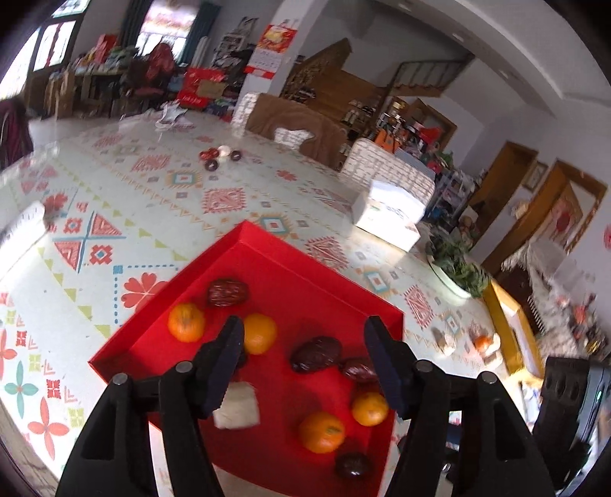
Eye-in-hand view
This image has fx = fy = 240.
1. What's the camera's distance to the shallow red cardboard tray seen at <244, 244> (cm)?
29cm
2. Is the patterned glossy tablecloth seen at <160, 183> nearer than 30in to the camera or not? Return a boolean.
true
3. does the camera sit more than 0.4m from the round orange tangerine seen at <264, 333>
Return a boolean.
false
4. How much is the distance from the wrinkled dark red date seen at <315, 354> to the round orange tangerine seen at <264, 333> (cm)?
5cm
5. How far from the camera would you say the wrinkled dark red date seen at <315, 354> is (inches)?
8in
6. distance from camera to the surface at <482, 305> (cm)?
49cm
